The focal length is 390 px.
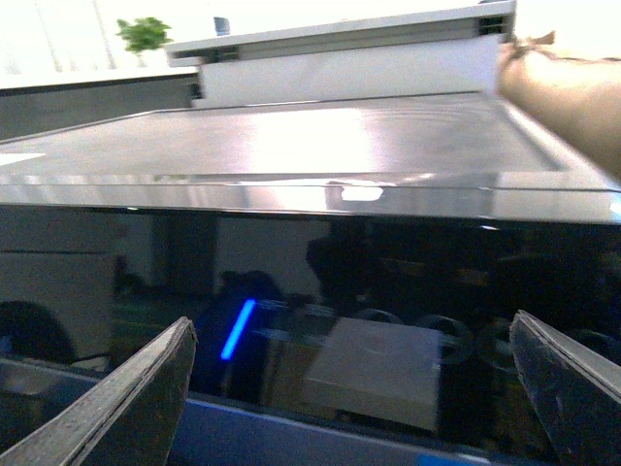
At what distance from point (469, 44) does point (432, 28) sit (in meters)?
0.061

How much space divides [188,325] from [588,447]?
89 millimetres

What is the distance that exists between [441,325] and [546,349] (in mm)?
89

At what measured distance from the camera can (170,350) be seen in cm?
8.6

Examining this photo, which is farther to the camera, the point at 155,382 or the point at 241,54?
the point at 241,54

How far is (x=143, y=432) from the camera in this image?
0.247 ft

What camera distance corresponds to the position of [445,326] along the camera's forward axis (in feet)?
0.562

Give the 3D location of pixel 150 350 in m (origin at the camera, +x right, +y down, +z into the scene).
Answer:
(-0.036, 0.025, 0.085)

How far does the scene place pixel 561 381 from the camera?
81mm

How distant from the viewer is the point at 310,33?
621 millimetres

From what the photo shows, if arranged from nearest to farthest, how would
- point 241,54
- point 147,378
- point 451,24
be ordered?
point 147,378
point 451,24
point 241,54

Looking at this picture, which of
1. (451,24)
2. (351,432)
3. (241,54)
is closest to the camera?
(351,432)

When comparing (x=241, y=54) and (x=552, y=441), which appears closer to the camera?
(x=552, y=441)

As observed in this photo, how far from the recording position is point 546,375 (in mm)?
86

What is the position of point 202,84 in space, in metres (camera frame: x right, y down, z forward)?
(-0.208, -0.292, 0.735)

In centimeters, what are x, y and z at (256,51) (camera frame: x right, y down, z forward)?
(-9.6, -32.8, 67.9)

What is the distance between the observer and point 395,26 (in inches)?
23.28

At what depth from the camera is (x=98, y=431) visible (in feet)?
0.211

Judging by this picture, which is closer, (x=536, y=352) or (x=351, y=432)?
(x=536, y=352)

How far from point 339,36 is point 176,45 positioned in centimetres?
31.1

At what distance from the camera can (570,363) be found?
7.8 centimetres

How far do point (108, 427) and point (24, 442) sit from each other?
12 millimetres

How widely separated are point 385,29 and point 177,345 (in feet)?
2.078
